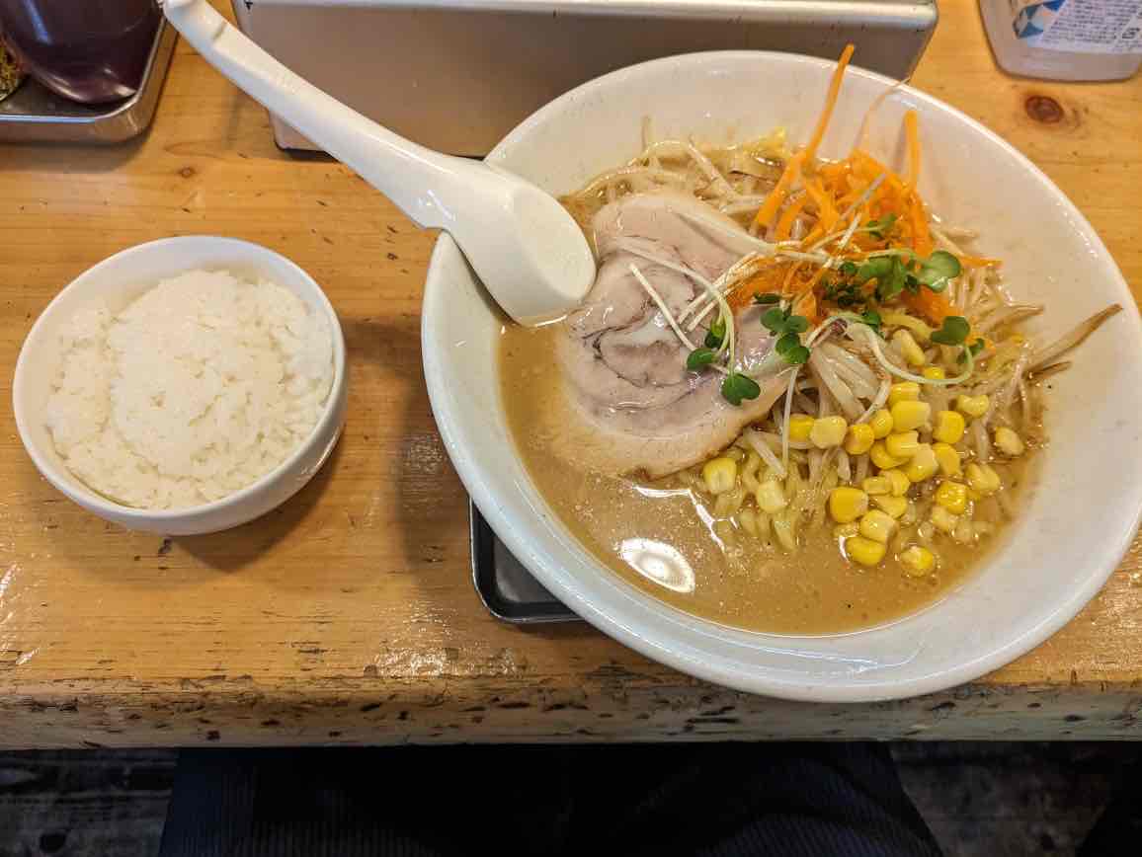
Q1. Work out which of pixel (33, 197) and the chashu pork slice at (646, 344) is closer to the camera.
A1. The chashu pork slice at (646, 344), I think.

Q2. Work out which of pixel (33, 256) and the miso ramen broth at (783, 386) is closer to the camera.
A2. The miso ramen broth at (783, 386), I think.

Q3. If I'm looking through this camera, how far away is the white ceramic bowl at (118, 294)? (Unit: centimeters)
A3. The white ceramic bowl at (118, 294) sits about 38.7 centimeters away.

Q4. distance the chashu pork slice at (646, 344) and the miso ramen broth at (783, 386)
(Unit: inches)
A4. That's roughly 1.9 inches.

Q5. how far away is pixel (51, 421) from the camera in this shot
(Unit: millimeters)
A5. Approximately 359 millimeters.

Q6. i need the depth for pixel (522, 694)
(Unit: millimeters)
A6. About 356 millimeters.

